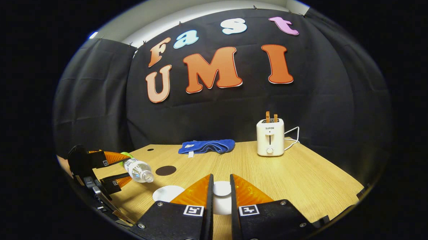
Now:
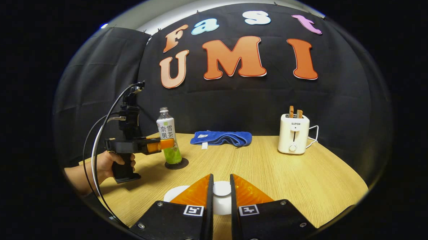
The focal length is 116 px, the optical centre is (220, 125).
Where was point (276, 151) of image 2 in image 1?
[256, 155]
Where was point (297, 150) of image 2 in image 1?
[274, 152]
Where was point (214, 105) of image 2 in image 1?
[197, 117]
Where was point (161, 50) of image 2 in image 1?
[146, 64]
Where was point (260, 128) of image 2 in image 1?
[243, 135]
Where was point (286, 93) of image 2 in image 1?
[263, 99]
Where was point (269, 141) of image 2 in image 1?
[250, 146]
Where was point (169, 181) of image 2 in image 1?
[159, 186]
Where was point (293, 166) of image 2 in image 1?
[271, 167]
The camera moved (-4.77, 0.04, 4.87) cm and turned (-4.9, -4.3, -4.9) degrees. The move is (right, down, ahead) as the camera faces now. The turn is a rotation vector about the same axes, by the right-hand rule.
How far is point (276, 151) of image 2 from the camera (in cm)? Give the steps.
In image 1: (256, 155)
Lens distortion: too large to triangulate
Depth by eye ≈ 41.8 cm
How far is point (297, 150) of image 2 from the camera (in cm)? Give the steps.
In image 1: (274, 152)
Lens distortion: too large to triangulate
Depth by eye ≈ 34.7 cm
